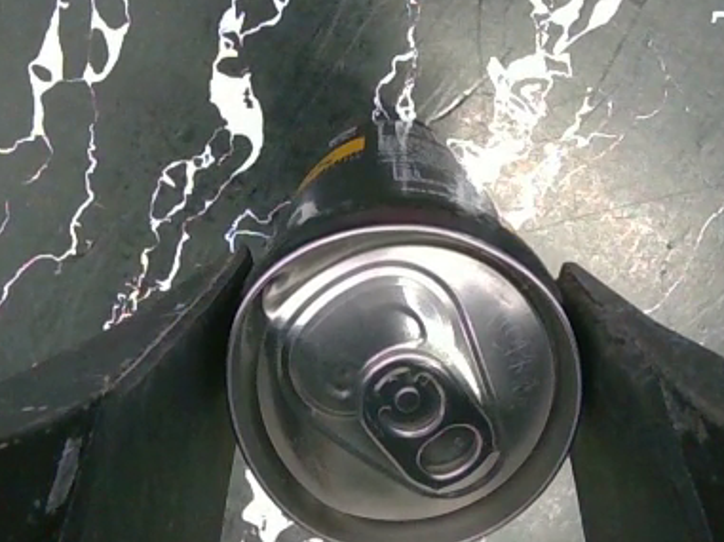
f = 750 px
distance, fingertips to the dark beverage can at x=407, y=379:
40 mm.
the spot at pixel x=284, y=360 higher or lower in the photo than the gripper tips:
Lower.
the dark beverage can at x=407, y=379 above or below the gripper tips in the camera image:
Below.
